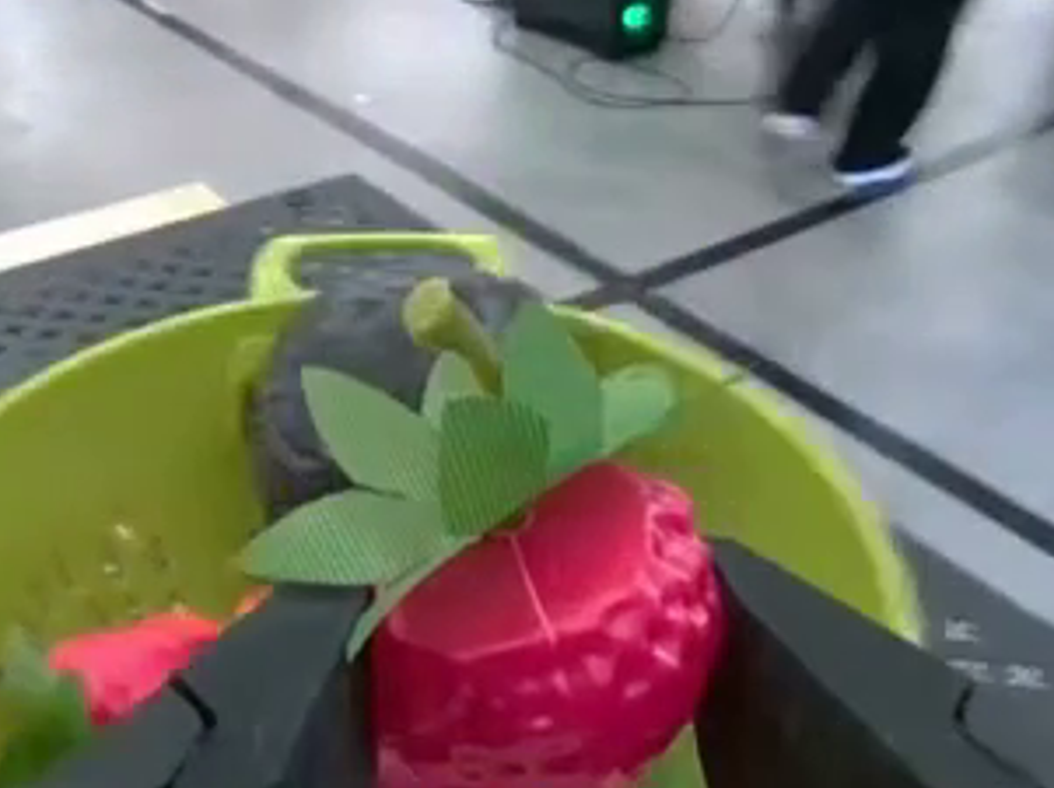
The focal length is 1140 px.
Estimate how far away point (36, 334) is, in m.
0.339
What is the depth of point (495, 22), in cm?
370.5
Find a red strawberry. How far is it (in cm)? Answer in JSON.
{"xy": [548, 649], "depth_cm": 8.8}
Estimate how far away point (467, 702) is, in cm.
8.8
